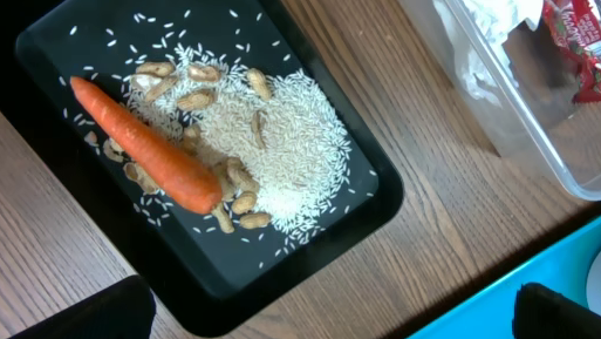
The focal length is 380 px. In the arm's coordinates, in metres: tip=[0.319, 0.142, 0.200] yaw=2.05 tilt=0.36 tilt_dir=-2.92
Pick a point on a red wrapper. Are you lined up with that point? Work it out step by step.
Red wrapper: pixel (569, 15)
Where the gripper would land: (310, 178)
Error right in the image ≈ 0.172 m
Error up in the image ≈ 0.117 m
Image right, in the arm's axes = (cos(yaw), sin(yaw)) = (cos(2.05), sin(2.05)) = (-0.461, 0.887)
Image up, in the arm's axes = (-sin(yaw), cos(yaw)) = (-0.887, -0.461)
Move = error right * image right + error up * image up = 0.172 * (-0.461, 0.887) + 0.117 * (-0.887, -0.461) = (-0.183, 0.099) m
Target = tip + move = (0.319, 0.142) + (-0.183, 0.099) = (0.136, 0.241) m
Length of the move = sqrt((-0.183)^2 + 0.099^2) = 0.208 m
Lined up (within 0.02 m)? 0.208 >= 0.02, so no
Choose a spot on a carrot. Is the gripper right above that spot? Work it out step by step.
Carrot: pixel (189, 183)
Where the gripper would land: (310, 178)
Error right in the image ≈ -0.084 m
Error up in the image ≈ 0.001 m
Image right, in the arm's axes = (cos(yaw), sin(yaw)) = (cos(2.05), sin(2.05)) = (-0.461, 0.887)
Image up, in the arm's axes = (-sin(yaw), cos(yaw)) = (-0.887, -0.461)
Move = error right * image right + error up * image up = -0.084 * (-0.461, 0.887) + 0.001 * (-0.887, -0.461) = (0.038, -0.075) m
Target = tip + move = (0.319, 0.142) + (0.038, -0.075) = (0.357, 0.067) m
Length of the move = sqrt(0.038^2 + (-0.075)^2) = 0.084 m
Lined up (within 0.02 m)? 0.084 >= 0.02, so no
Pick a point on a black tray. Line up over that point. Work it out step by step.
Black tray: pixel (210, 303)
Where the gripper would land: (310, 178)
Error right in the image ≈ -0.079 m
Error up in the image ≈ -0.101 m
Image right, in the arm's axes = (cos(yaw), sin(yaw)) = (cos(2.05), sin(2.05)) = (-0.461, 0.887)
Image up, in the arm's axes = (-sin(yaw), cos(yaw)) = (-0.887, -0.461)
Move = error right * image right + error up * image up = -0.079 * (-0.461, 0.887) + (-0.101) * (-0.887, -0.461) = (0.126, -0.024) m
Target = tip + move = (0.319, 0.142) + (0.126, -0.024) = (0.445, 0.118) m
Length of the move = sqrt(0.126^2 + (-0.024)^2) = 0.128 m
Lined up to begin with (within 0.02 m)? 0.128 >= 0.02, so no
